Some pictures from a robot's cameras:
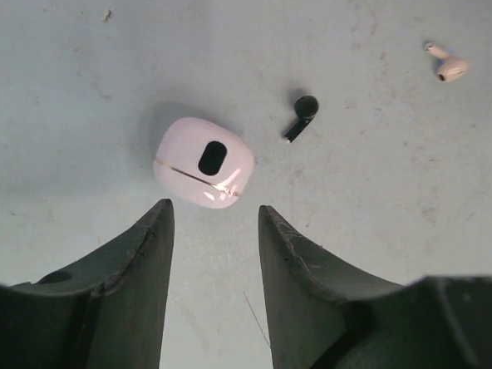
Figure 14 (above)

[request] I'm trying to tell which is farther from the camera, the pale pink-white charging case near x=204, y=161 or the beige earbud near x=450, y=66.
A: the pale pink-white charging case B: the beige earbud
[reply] B
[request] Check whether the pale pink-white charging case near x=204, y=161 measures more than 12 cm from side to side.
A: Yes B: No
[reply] B
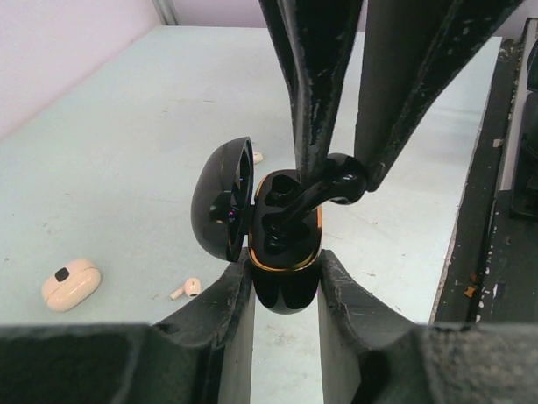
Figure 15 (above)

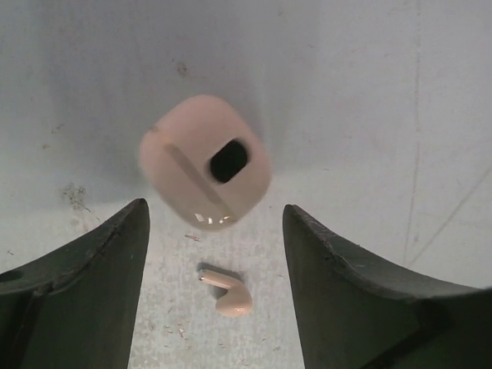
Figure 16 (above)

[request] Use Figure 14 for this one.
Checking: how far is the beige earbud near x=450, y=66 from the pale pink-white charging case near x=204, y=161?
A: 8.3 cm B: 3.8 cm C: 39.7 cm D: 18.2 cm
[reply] D
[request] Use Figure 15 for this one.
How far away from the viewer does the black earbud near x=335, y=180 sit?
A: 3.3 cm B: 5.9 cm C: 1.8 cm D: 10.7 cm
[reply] D
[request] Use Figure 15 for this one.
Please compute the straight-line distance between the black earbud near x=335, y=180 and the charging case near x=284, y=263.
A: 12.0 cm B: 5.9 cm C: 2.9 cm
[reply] C
